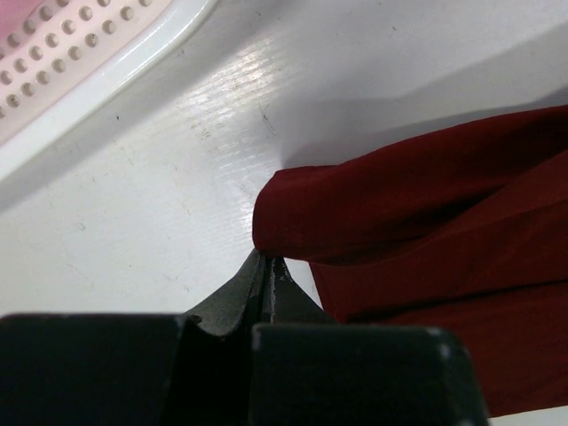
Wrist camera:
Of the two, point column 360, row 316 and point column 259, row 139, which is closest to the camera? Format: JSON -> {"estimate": "point column 259, row 139"}
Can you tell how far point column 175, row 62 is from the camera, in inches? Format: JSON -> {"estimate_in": 7.3}
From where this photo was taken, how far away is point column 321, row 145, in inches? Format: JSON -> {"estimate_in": 8.0}
